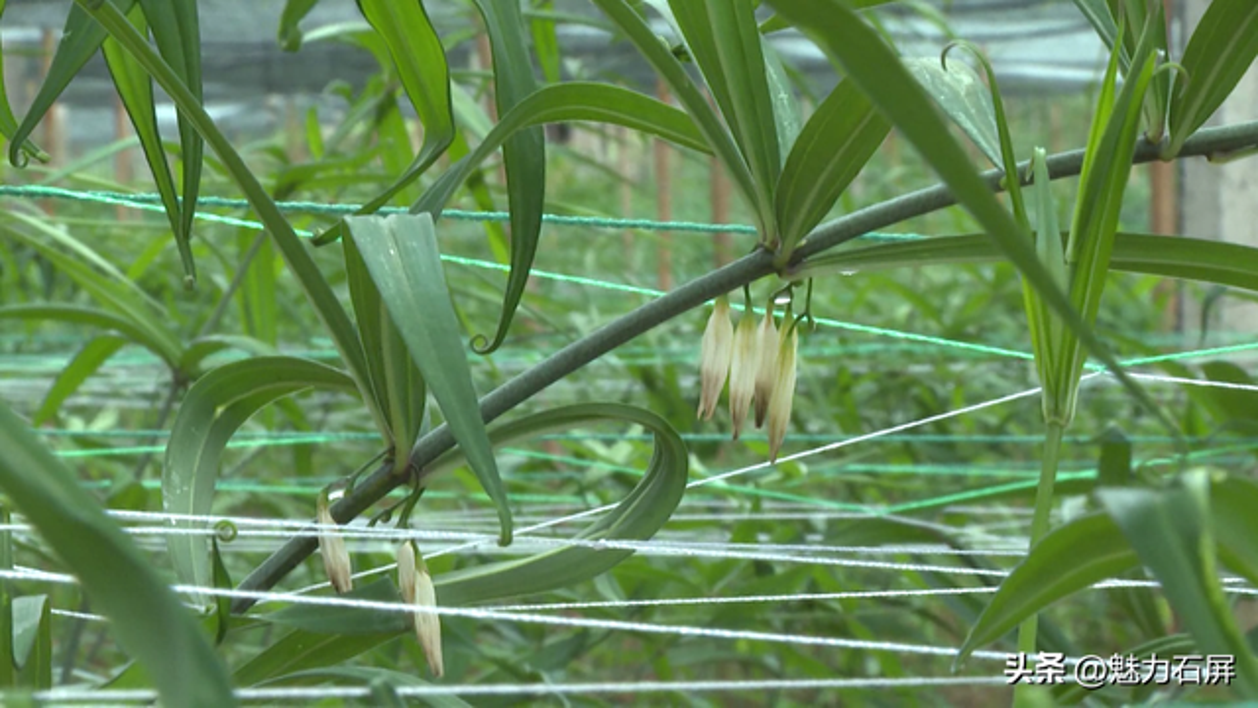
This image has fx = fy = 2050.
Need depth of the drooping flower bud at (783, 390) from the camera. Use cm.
Maybe 31.7 cm.
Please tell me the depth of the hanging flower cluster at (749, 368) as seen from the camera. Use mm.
I'd estimate 319 mm.
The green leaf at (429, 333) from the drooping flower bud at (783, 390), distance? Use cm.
Around 6.6 cm, point to point.
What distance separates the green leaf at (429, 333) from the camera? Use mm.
It's roughly 277 mm from the lens.
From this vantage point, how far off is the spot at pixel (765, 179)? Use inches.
Somewhere near 12.0 in.
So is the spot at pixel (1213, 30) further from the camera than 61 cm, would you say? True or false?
False.
